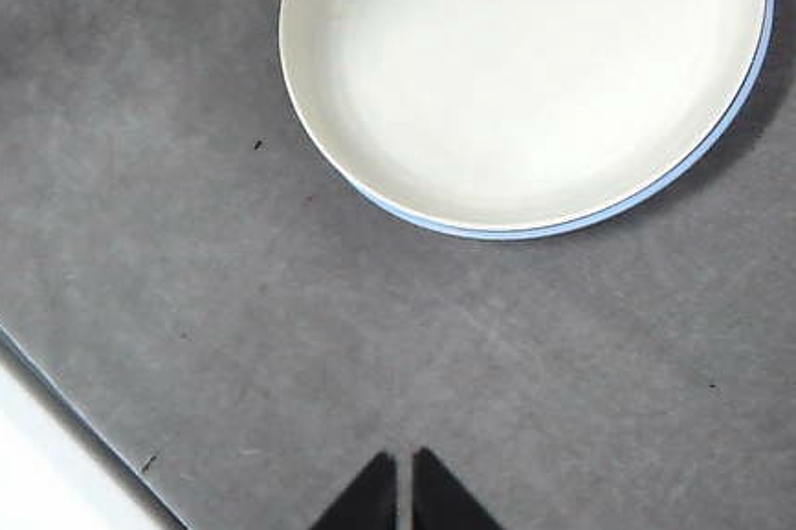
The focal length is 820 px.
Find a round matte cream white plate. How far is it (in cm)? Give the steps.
Location: (525, 26)
Edge pixels: (281, 40), (767, 40)
Apparent span = 767 − 281 = 486 px
True span ≈ 20.4 cm
Depth = focal length × true span / apparent span = 820 × 20.4 / 486 = 34.4 cm
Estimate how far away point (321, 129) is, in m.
0.364
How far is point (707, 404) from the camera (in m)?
0.306
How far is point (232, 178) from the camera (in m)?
0.403
